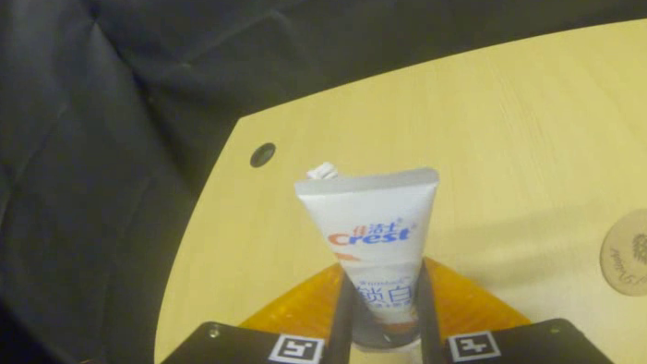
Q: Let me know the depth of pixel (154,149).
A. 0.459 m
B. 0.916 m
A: B
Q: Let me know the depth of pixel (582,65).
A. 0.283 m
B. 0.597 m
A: A
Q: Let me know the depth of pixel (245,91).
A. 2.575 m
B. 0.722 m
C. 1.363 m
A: B
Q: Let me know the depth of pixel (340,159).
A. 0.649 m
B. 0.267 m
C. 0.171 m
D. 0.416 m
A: D
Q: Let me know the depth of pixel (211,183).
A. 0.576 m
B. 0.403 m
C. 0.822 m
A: A
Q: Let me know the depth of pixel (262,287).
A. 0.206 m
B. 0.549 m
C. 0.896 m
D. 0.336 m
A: D
